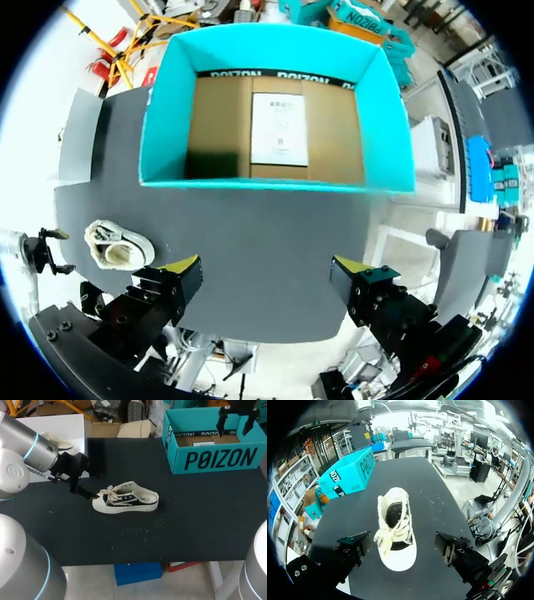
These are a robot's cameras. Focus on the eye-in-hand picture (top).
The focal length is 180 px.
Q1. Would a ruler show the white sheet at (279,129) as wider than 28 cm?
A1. no

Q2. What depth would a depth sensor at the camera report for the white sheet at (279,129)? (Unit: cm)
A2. 34.5

